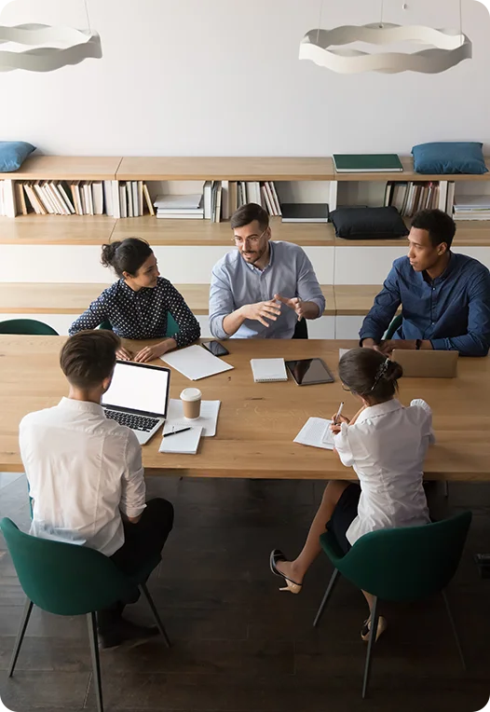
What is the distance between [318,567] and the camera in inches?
125

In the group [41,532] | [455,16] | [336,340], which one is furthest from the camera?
[455,16]

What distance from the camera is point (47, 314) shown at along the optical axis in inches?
185

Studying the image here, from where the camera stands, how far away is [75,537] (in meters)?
2.38

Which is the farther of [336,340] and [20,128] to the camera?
[20,128]

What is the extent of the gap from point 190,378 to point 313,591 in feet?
3.36

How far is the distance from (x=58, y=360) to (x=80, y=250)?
1758 millimetres

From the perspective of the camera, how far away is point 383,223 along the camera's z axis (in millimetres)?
4652

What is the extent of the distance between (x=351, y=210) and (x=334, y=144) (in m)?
0.52

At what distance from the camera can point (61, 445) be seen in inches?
88.7

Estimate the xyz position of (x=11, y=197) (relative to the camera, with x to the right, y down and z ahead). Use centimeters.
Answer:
(-158, -107, 496)

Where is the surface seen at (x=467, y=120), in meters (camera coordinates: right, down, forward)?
(1.48, -1.57, 4.89)

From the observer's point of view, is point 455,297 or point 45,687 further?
point 455,297

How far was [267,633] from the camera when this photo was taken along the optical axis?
2875mm

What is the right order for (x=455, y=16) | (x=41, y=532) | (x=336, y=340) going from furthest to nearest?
(x=455, y=16)
(x=336, y=340)
(x=41, y=532)

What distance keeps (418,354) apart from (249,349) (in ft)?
2.50

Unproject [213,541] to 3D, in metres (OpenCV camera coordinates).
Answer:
(-0.14, 0.85, 3.34)

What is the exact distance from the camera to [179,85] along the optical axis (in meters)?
4.84

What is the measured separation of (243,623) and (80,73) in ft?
12.0

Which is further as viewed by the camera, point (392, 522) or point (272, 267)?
point (272, 267)

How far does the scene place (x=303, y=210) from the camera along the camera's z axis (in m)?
5.02

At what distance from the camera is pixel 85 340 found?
235 cm

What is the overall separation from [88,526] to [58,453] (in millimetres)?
279
